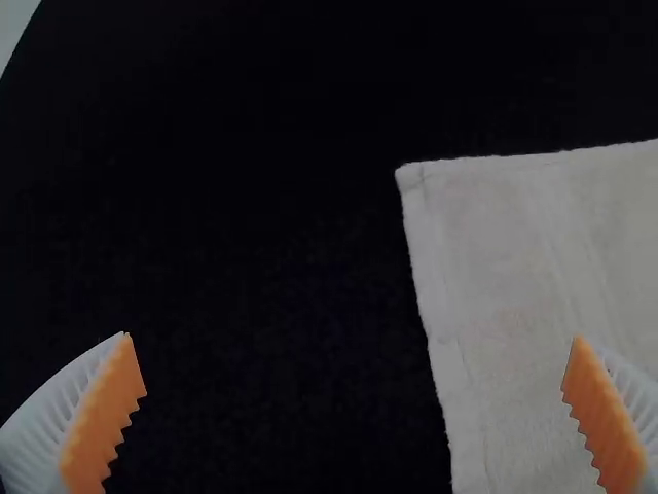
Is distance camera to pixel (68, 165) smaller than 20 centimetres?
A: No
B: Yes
A
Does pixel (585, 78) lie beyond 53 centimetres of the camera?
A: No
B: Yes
A
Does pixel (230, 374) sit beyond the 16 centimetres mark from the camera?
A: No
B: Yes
B
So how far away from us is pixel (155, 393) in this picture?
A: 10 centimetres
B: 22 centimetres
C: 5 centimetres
B
